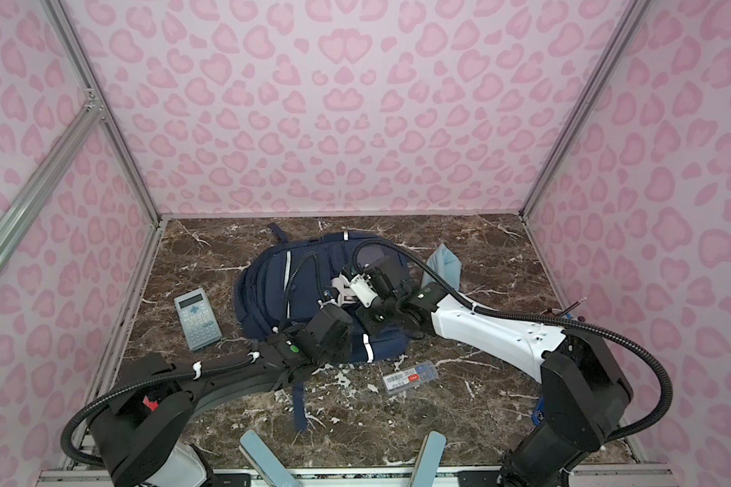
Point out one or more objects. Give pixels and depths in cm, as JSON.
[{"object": "grey pocket calculator", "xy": [200, 327], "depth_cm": 97.0}]
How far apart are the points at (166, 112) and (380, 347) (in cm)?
78.8
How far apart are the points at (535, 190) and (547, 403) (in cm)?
87.5
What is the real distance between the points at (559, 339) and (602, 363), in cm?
5.2
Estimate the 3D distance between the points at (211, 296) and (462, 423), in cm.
68.0
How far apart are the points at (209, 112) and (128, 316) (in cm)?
58.1
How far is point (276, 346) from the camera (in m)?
0.619
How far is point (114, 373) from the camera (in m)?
0.926
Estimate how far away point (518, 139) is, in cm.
107.1
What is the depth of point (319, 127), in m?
1.043
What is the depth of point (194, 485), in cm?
62.6
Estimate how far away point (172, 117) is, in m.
1.014
